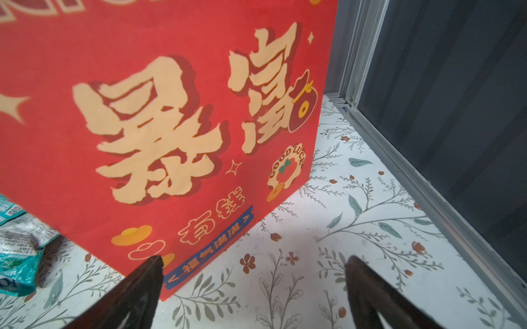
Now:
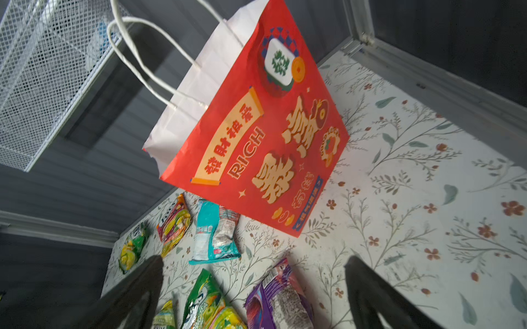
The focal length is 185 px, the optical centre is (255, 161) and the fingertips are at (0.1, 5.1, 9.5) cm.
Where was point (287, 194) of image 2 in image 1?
[179, 204]
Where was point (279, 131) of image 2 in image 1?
[229, 39]
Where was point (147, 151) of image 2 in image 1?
out of view
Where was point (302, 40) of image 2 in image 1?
out of view
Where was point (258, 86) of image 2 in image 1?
out of view
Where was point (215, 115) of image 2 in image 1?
out of view
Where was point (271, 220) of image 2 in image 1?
[110, 245]
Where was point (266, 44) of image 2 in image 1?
out of view
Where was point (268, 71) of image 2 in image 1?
out of view
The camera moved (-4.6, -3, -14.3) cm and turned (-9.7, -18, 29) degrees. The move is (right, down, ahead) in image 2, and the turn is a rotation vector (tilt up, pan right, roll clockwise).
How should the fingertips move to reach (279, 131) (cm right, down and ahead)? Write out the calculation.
Same point in image 1: (229, 39)
Lens distortion: small
Without the rotation = (229, 39) rotated by (9.7, 18, -29) degrees = (217, 14)
Shift in y = 14 - 131 = -117 px
Pixels from centre = 14 - 161 = -147 px
Depth = (focal length * move down - pixels from centre * move ahead) / shift = (185 * (-3) - (-147) * (-14.3)) / (-117) = (-555 - 2102.1) / (-117) = -2657.1 / (-117) = 22.7 cm
Right of the camera ~ 3.0 cm
Down from the camera ~ -3.5 cm
From the fingertips = (right, down, depth) - fingertips = (3.0, -3.5, 22.7) - (0.1, 5.1, 9.5) = (2.9, -8.6, 13.2) cm
Between the fingers? no
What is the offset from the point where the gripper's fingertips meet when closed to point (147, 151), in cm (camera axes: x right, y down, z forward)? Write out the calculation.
Same point in image 1: out of view, so can't triangulate
Depth ~ 24.8 cm
Right of the camera = (x - centre x) * depth / focal length = (147 - 255) * 24.8 / 185 = -14.5 cm
Down from the camera = (y - centre y) * depth / focal length = (151 - 161) * 24.8 / 185 = -1.3 cm
From the fingertips = (right, down, depth) - fingertips = (-14.5, -1.3, 24.8) - (0.1, 5.1, 9.5) = (-14.6, -6.4, 15.3) cm
Between the fingers? no
